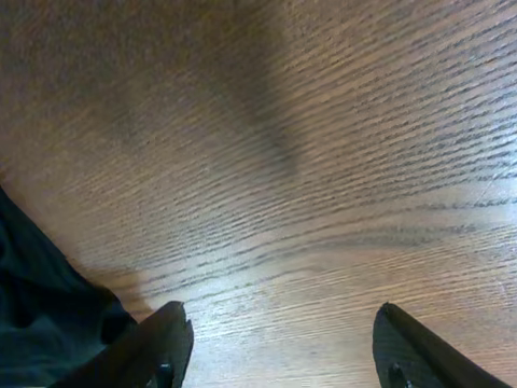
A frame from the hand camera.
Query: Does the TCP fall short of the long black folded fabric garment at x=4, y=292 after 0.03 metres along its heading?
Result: Yes.
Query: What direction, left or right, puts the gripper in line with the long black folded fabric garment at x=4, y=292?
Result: left
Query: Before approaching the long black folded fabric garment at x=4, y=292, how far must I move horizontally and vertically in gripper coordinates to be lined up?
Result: 0.147 metres left; 0.054 metres down.
